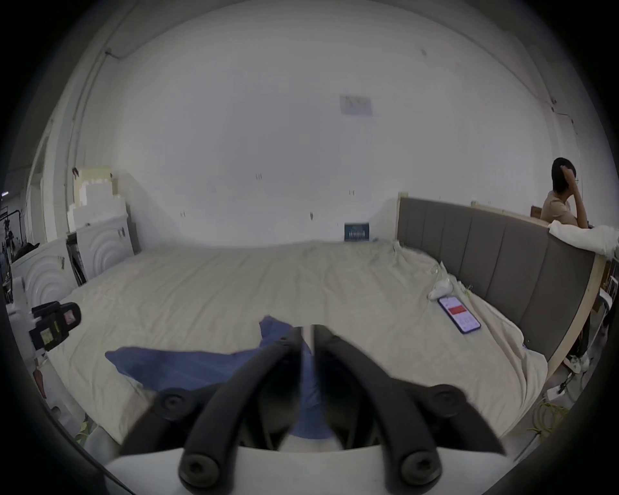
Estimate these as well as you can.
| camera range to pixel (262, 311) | 51 cm |
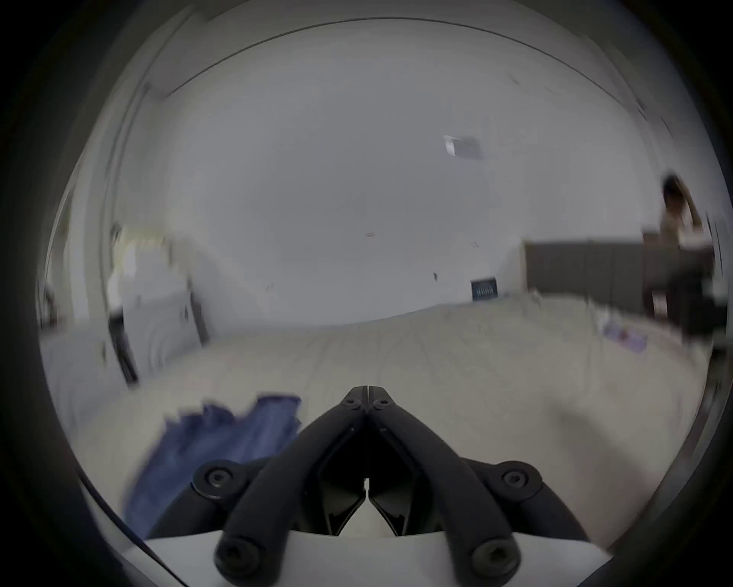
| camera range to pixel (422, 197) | 112 cm |
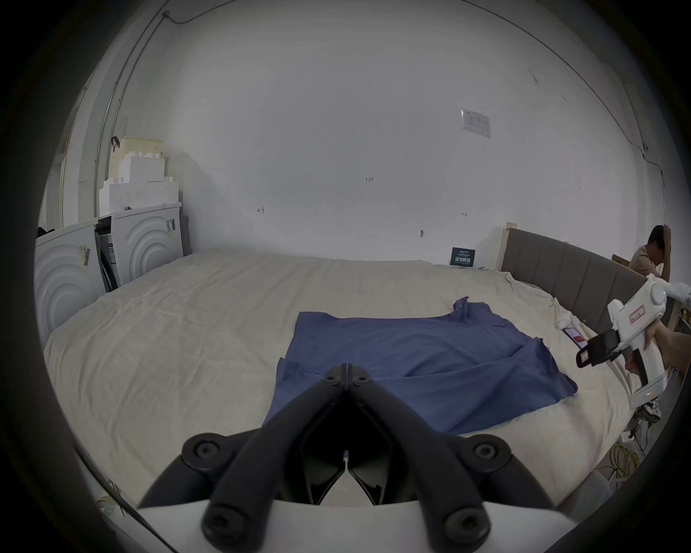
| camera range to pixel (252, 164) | 104 cm |
